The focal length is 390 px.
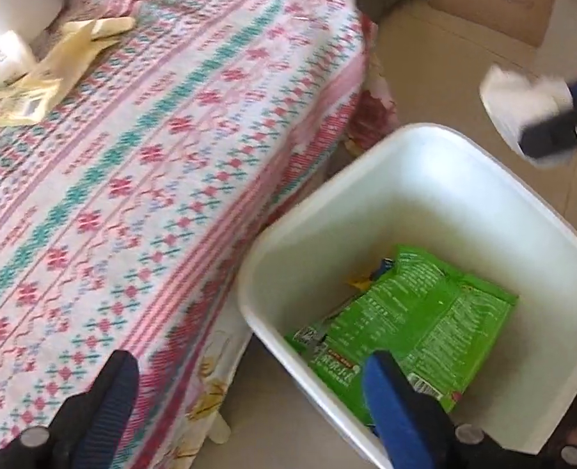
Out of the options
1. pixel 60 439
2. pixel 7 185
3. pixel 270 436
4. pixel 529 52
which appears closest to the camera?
pixel 60 439

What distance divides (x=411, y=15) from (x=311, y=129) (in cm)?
84.0

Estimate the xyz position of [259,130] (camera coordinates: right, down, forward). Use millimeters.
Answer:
(-15, -56, 207)

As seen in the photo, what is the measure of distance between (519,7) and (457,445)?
1055 millimetres

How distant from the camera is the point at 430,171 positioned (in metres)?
0.286

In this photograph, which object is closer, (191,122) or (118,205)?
(118,205)

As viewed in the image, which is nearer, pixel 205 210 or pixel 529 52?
pixel 205 210

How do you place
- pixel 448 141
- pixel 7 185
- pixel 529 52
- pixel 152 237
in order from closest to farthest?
1. pixel 152 237
2. pixel 7 185
3. pixel 448 141
4. pixel 529 52

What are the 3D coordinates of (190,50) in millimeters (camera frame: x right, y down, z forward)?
(-68, -134, 258)

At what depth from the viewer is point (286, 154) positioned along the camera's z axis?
0.210m

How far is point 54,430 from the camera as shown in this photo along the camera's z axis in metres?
0.066

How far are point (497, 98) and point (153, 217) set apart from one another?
19.1 centimetres

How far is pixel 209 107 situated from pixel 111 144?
0.207 feet

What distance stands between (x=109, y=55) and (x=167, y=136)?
12.4cm

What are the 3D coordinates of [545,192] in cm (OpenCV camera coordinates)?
(44.0, -7.6, 56.5)

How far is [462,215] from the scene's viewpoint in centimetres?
30.7

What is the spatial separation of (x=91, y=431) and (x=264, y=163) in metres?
0.154

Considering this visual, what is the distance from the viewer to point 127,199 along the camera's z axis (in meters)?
0.194

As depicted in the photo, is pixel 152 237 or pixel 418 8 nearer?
pixel 152 237

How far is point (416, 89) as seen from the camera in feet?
2.240

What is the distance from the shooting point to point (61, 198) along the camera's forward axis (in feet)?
0.654

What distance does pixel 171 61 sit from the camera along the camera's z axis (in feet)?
0.832

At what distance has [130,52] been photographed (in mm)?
266
